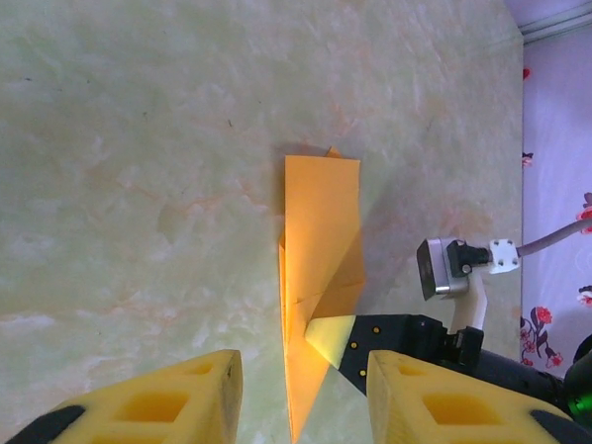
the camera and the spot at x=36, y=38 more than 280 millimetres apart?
no

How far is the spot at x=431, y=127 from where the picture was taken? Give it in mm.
Around 432 millimetres.

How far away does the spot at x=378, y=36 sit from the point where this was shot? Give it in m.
I'd estimate 0.360 metres.

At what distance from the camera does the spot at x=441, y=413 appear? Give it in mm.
The depth is 70 millimetres.

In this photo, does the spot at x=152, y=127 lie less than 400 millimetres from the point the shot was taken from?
yes

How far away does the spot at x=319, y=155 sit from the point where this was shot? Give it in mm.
Looks like 293 millimetres.

